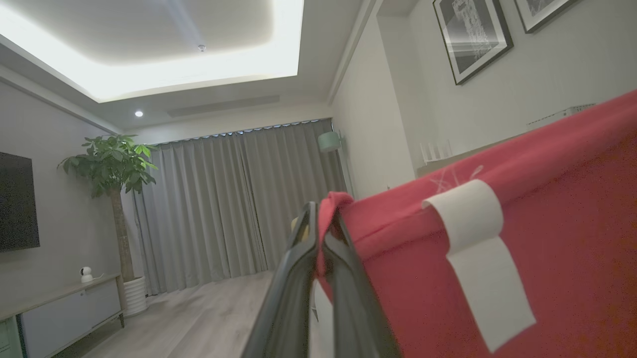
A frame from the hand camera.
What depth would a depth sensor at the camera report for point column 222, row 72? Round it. about 274 cm
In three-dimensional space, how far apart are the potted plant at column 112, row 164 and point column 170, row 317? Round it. about 164 cm
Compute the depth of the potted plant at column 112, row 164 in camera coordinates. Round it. about 242 cm
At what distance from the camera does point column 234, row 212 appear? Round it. about 339 cm
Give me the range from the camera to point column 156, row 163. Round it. about 331 cm
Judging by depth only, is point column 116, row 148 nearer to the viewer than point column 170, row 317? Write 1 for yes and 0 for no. 0
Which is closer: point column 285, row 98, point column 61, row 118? point column 61, row 118
